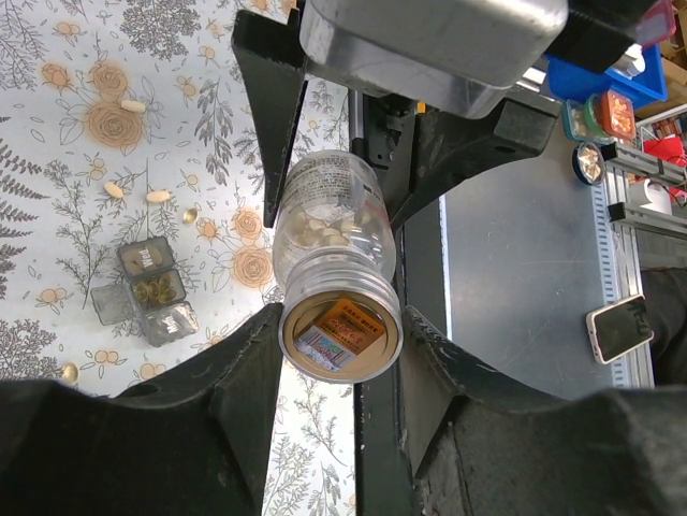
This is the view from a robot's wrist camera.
foreground pick, pixel (220, 464) vs the small grey pill organiser at (144, 290): Pixel (220, 464).
pixel (466, 301) observed depth: 20.7 inches.
camera-to-pixel (365, 492) distance: 16.5 inches.
